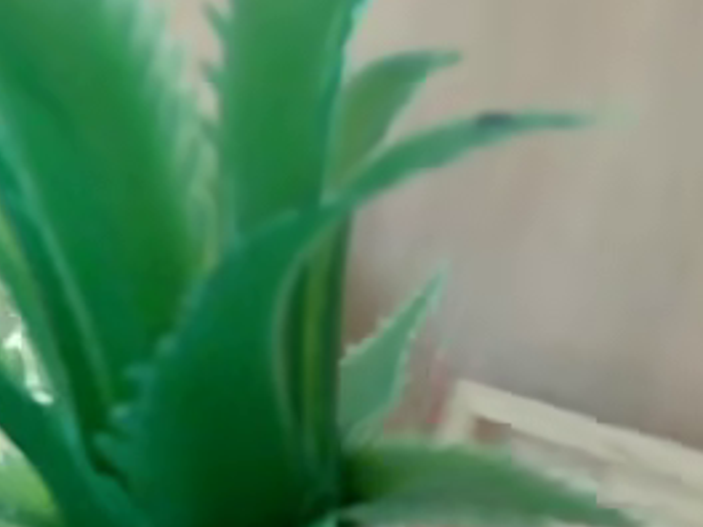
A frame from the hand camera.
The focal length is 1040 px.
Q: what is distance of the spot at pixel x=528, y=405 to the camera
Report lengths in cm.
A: I'd say 25.3 centimeters.
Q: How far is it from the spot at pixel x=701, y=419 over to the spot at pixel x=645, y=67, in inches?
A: Around 3.8 inches, point to point.
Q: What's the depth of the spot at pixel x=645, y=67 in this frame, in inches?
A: The camera is 11.2 inches from the spot at pixel x=645, y=67.
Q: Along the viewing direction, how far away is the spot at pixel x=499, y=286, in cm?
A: The spot at pixel x=499, y=286 sits about 28.9 centimeters away.
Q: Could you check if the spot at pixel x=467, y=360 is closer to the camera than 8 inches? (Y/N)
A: N
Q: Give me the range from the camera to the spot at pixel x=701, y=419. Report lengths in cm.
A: It's about 25.7 centimeters away.
